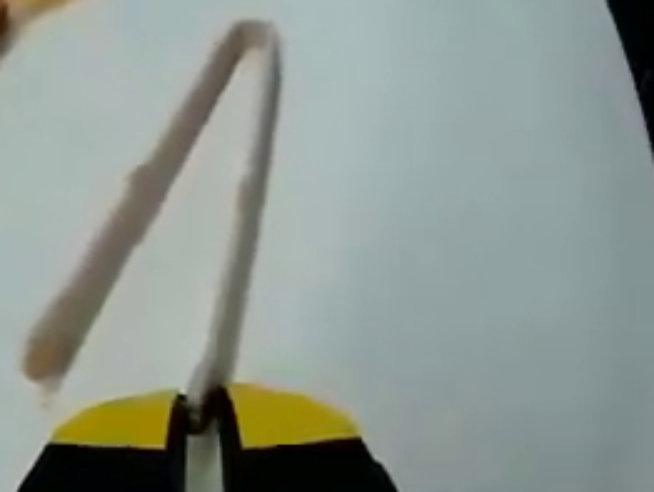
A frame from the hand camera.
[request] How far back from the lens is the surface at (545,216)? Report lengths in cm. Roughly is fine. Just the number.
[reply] 16
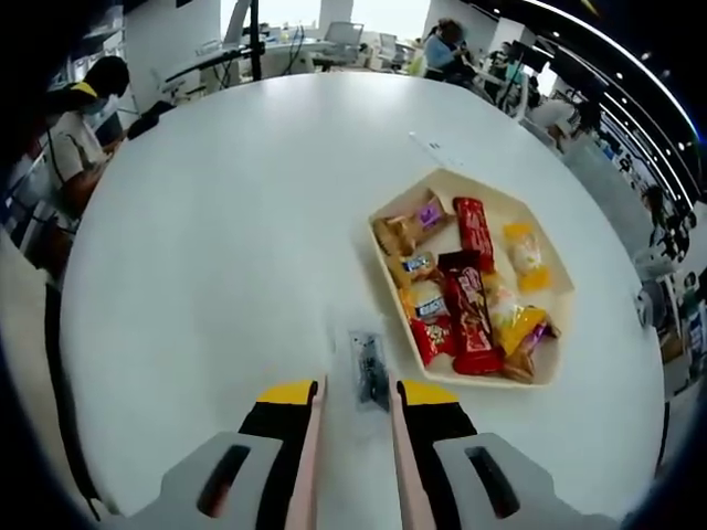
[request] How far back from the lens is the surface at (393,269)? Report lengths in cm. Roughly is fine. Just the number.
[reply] 16
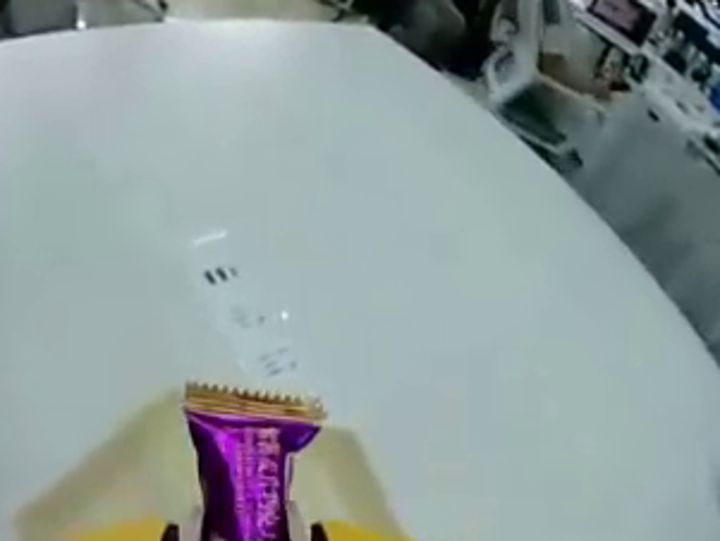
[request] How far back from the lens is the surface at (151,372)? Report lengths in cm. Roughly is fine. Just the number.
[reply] 30
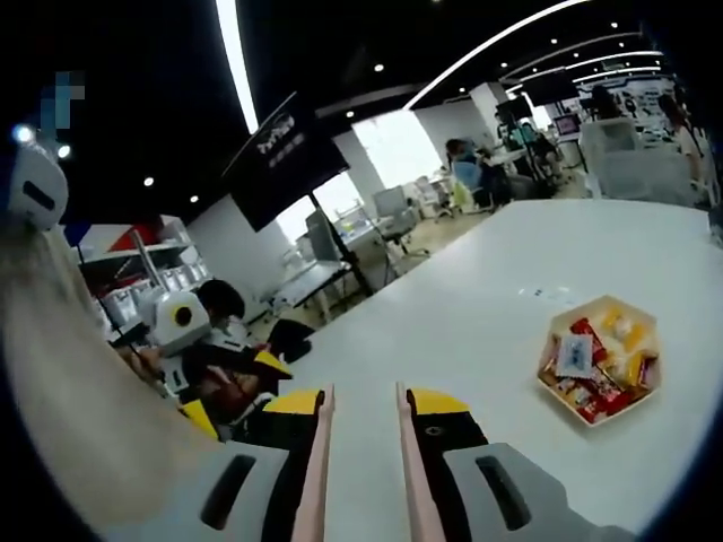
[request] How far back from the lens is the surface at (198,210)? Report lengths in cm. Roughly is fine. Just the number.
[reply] 377
